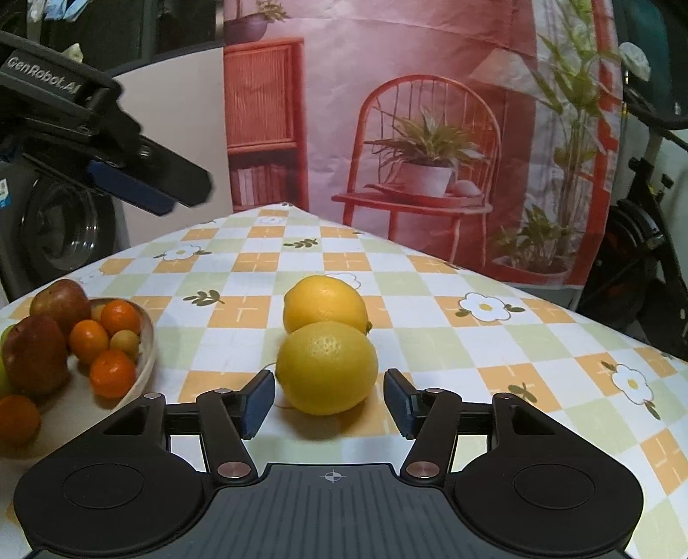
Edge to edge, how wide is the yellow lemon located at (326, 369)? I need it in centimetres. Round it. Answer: 6 centimetres
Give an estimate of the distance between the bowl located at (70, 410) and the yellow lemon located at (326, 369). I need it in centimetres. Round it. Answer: 19 centimetres
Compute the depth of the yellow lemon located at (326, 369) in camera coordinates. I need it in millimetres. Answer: 167 millimetres
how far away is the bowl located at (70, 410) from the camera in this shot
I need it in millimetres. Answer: 168 millimetres
